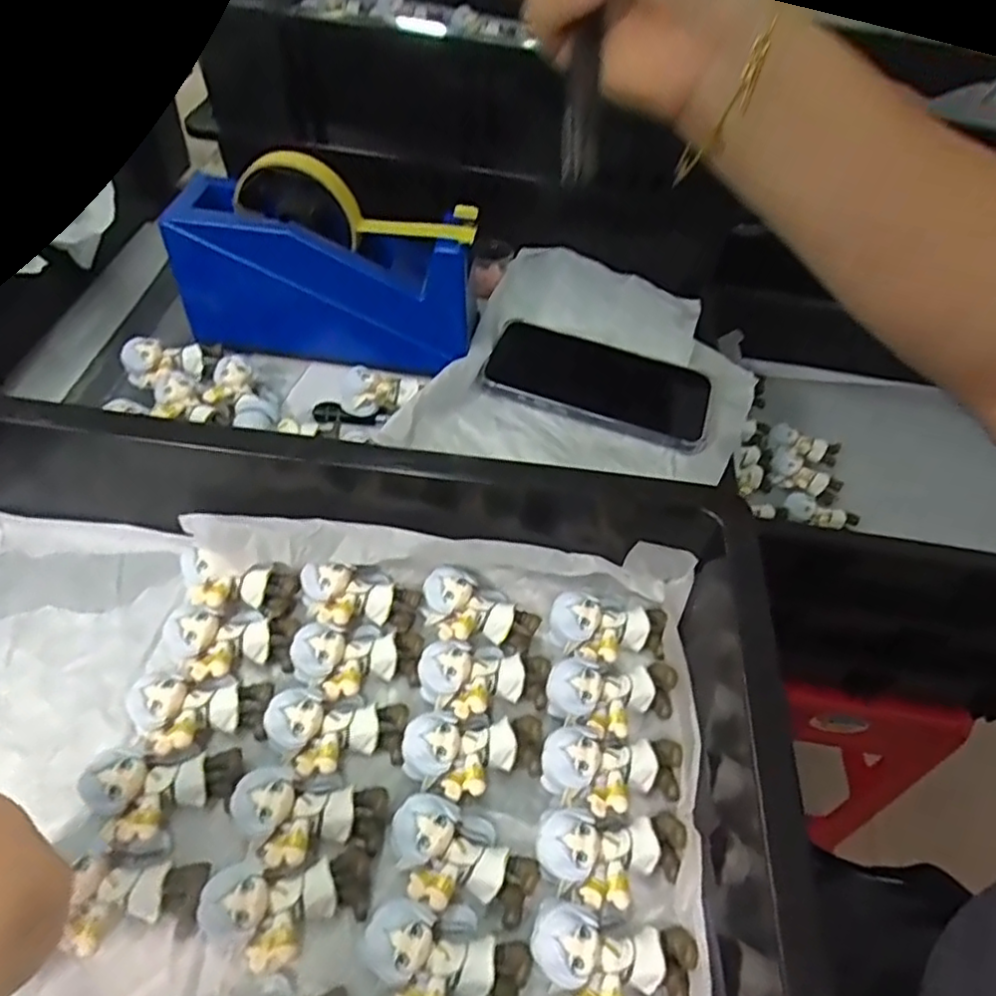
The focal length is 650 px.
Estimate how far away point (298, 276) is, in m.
0.412
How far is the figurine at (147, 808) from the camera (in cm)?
27.5
